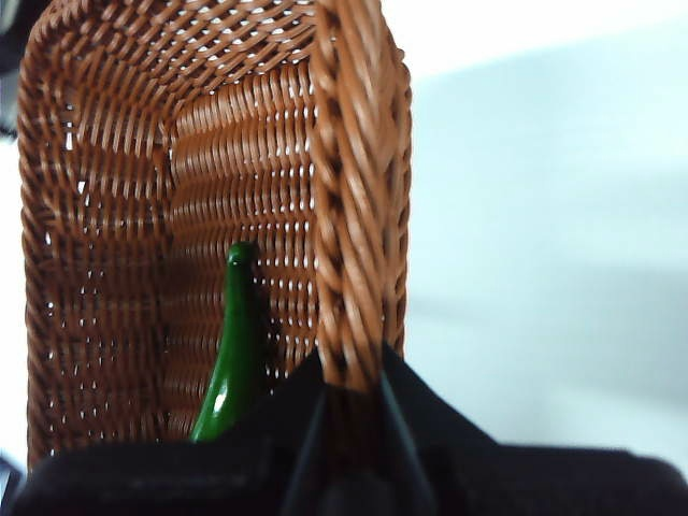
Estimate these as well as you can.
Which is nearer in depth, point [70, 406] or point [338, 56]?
Weighing point [70, 406] against point [338, 56] for camera distance, the nearer is point [338, 56].
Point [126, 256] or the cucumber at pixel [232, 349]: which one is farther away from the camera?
Comparing how far point [126, 256] and the cucumber at pixel [232, 349] are from the camera, the farther is point [126, 256].
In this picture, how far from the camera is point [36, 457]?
Along the camera's viewing axis, point [36, 457] is 21.0 centimeters out.
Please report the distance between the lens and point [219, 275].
Judging by eye, point [219, 275] is 23.0 centimeters from the camera.
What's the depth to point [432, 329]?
The distance from the camera to point [432, 329] is 31.9 centimeters.
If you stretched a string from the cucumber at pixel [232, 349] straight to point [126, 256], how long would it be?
The 3D distance between the cucumber at pixel [232, 349] and point [126, 256] comes to 9.4 centimeters.
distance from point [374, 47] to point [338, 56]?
Measured point to point, point [374, 47] and point [338, 56] are 0.8 centimeters apart.
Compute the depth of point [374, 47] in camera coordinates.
Point [374, 47] sits 10.9 centimeters from the camera.
